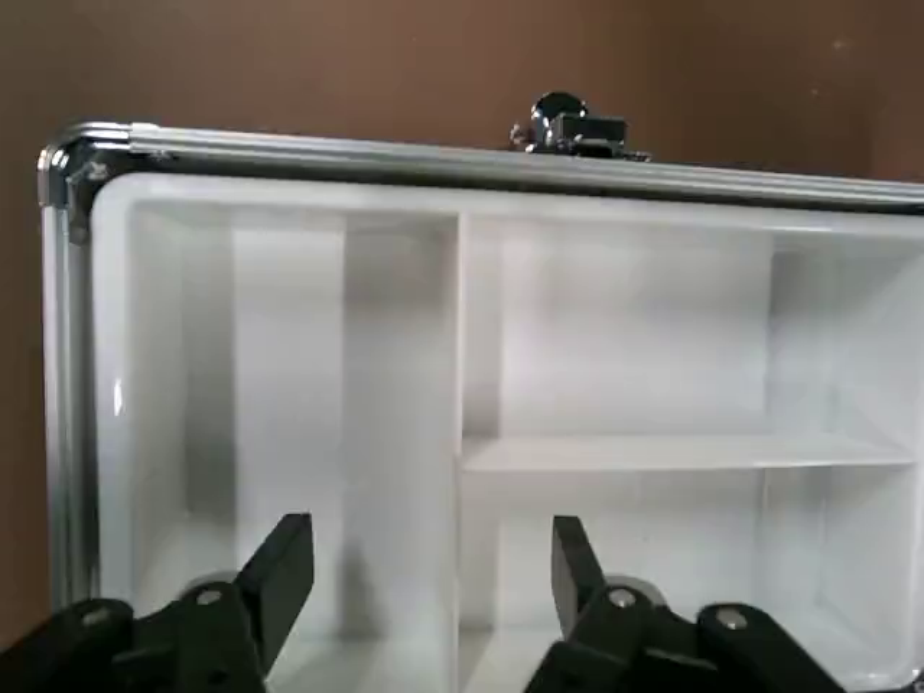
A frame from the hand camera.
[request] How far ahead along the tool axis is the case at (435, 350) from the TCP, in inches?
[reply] 1.0
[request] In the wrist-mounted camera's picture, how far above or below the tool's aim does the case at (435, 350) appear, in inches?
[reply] up: 1.9
